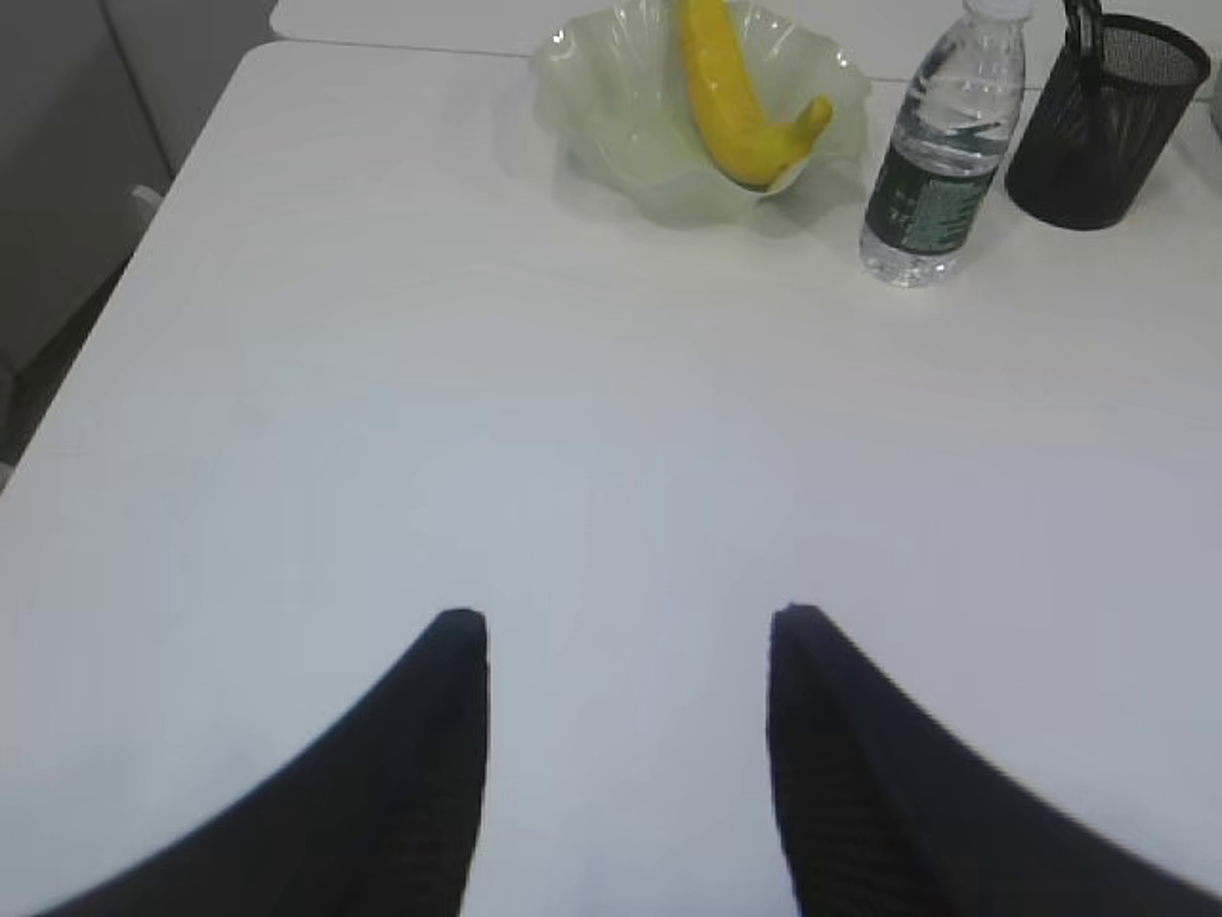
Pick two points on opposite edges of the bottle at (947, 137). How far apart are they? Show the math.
Actual size ≈ 5.9 cm
Opposite edges: (897, 120), (1004, 156)
Apparent size = √((1004 - 897)² + (156 - 120)²) = 113 px
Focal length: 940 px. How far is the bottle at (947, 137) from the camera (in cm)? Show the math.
Depth = focal length · actual size / apparent size = 940 · 5.9 / 113 = 49.1 cm
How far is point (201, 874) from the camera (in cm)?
6.6
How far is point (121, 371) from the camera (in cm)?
48.7
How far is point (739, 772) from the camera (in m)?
0.374
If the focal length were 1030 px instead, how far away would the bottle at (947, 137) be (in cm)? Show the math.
Depth = focal length · actual size / apparent size = 1030 · 5.9 / 113 = 53.8 cm
